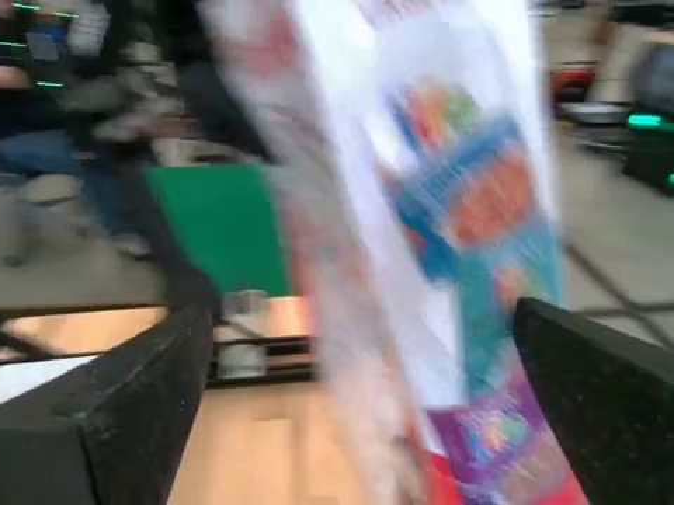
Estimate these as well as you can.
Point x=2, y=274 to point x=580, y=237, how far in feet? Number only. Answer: 10.5
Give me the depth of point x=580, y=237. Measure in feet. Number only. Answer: 8.7
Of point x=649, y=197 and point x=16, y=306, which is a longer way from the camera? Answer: point x=649, y=197
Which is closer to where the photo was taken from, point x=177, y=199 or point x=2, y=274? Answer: point x=177, y=199
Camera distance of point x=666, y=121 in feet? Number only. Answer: 10.0
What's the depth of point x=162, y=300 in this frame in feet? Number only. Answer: 1.8
